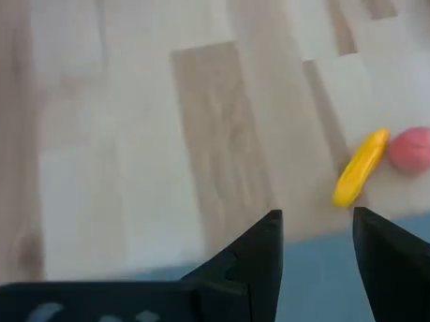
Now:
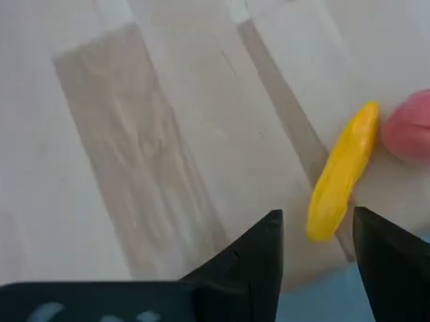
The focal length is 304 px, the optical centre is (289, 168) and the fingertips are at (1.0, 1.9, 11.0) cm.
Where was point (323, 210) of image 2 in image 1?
[344, 191]
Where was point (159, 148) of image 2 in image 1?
[237, 128]
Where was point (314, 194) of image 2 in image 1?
[339, 181]
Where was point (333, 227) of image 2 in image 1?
[349, 202]
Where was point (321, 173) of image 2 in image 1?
[345, 169]
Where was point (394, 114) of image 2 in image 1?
[397, 138]
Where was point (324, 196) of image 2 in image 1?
[345, 183]
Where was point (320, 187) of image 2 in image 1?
[344, 177]
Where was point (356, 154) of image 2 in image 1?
[371, 158]
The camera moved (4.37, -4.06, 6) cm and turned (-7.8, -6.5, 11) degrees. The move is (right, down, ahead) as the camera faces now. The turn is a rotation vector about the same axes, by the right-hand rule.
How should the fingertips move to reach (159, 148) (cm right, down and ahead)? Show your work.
In image 1: (237, 128)
Lens distortion: small
Without the rotation = (237, 128) rotated by (7.8, 6.5, -11) degrees = (260, 94)
Shift in x = 260 − 159 = 101 px
Pixels from centre = 260 − 289 = -29 px
Depth = (focal length × move right − pixels from centre × move ahead) / shift = (304 × 4.37 − (-29) × 6) / 101 = (1328.48 − (-174)) / 101 = 1502.48 / 101 = 14.9 cm
Right of the camera = (x − centre x) × depth / focal length = (159 − 289) × 14.9 / 304 = -6.4 cm
Down from the camera = (y − centre y) × depth / focal length = (148 − 168) × 14.9 / 304 = -1.0 cm
Offset = (right, down, depth) − fingertips = (-6.4, -1.0, 14.9) − (1.0, 1.9, 11.0) = (-7.4, -2.9, 3.9) cm
Would closing now pinch that exact spot? no
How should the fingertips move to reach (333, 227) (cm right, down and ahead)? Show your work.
In image 1: (349, 202)
Lens distortion: small
Without the rotation = (349, 202) rotated by (7.8, 6.5, -11) degrees = (387, 145)
Shift in y = 145 − 227 = -82 px
Pixels from centre = 145 − 168 = -23 px
Depth = (focal length × move down − pixels from centre × move ahead) / shift = (304 × (-4.06) − (-23) × 6) / (-82) = (-1234.24 − (-138)) / (-82) = -1096.24 / (-82) = 13.4 cm
Right of the camera = (x − centre x) × depth / focal length = (333 − 289) × 13.4 / 304 = 1.9 cm
Down from the camera = (y − centre y) × depth / focal length = (227 − 168) × 13.4 / 304 = 2.6 cm
Offset = (right, down, depth) − fingertips = (1.9, 2.6, 13.4) − (1.0, 1.9, 11.0) = (0.9, 0.7, 2.4) cm
Would closing now pinch that exact spot? no
